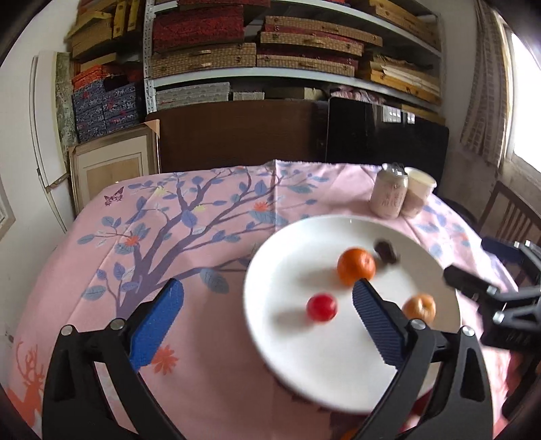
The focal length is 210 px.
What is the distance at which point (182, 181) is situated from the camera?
1.411 feet

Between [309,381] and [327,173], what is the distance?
44.8cm

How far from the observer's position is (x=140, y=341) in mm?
60

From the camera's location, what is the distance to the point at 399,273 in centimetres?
23.3

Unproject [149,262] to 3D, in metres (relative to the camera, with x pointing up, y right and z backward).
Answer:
(-0.053, -0.162, -0.249)

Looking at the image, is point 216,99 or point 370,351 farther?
point 216,99

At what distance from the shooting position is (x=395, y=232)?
0.265 meters

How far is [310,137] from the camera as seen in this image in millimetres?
1009

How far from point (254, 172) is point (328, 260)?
27.5 centimetres

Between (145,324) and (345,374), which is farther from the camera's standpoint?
(345,374)

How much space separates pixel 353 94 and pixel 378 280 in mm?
1125

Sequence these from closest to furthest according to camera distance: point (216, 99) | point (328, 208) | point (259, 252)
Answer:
point (259, 252) < point (328, 208) < point (216, 99)

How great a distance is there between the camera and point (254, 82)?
96.4 centimetres

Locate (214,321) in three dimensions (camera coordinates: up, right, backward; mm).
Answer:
(-100, -54, -190)

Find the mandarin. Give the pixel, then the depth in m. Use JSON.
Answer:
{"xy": [356, 266], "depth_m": 0.203}

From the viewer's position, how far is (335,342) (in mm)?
168

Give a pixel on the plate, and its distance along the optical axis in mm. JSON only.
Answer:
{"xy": [304, 365], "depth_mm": 145}

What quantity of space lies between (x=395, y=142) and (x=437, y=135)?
15.43 inches

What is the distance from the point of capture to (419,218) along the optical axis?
1.117 feet
